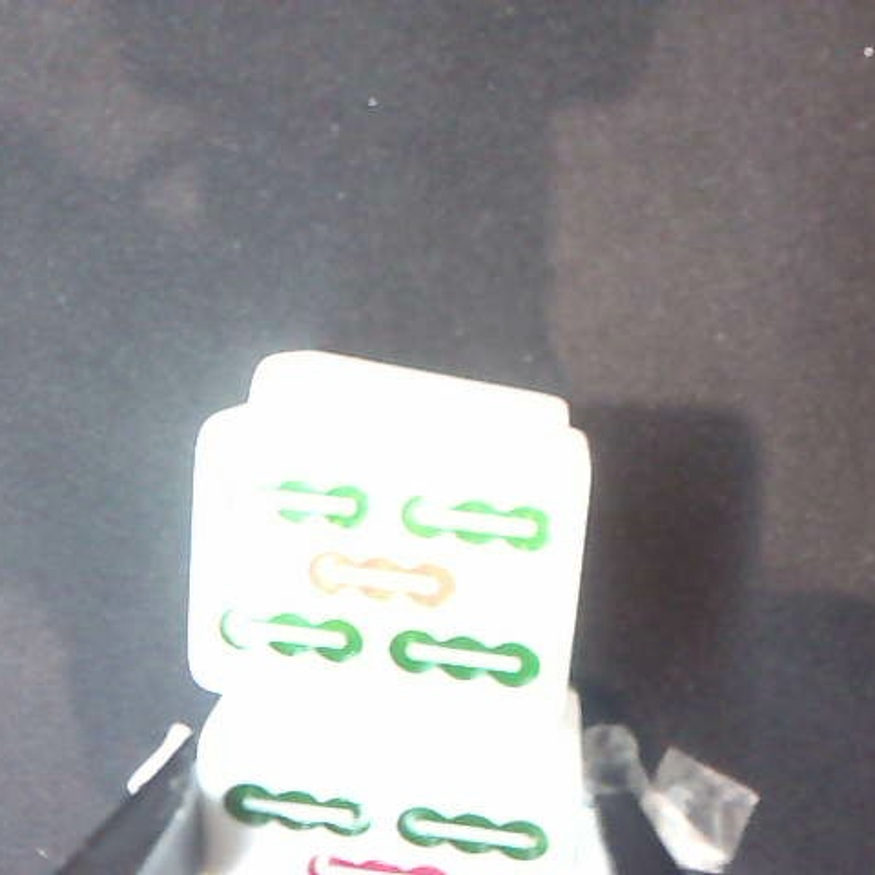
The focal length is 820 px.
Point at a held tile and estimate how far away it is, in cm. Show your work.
Location: (391, 784)
Edge pixels: (197, 782), (580, 782)
Size in the image = 580 − 197 = 383 px
Actual size ≈ 4.4 cm
Distance = focal length × actual size / size in the image = 820 × 4.4 / 383 = 9.4 cm
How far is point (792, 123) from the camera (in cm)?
11.9
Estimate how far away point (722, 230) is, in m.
0.122
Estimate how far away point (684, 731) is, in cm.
13.5
